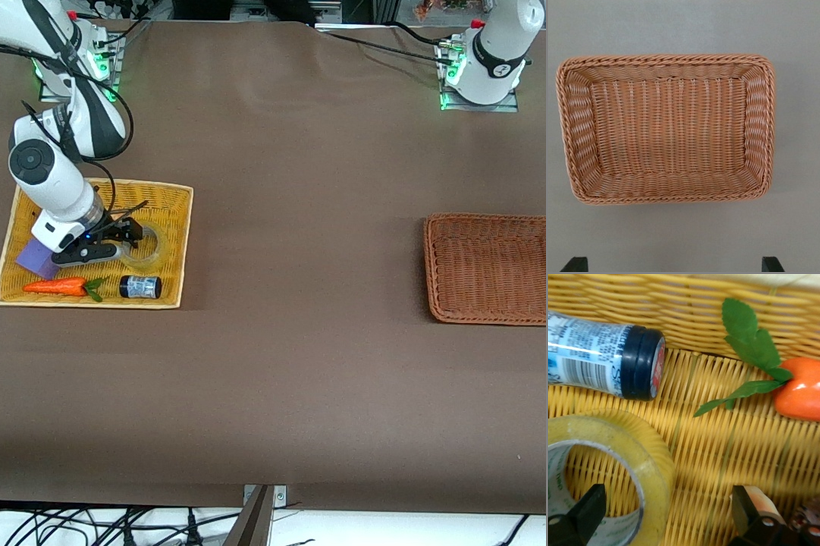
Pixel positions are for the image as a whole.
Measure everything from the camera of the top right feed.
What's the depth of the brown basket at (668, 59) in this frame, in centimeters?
46.0

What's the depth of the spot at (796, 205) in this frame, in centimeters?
57.2

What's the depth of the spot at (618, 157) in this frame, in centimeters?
54.5

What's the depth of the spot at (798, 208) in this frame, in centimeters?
57.4

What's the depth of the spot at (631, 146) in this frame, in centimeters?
54.2

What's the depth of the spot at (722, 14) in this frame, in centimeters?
50.6

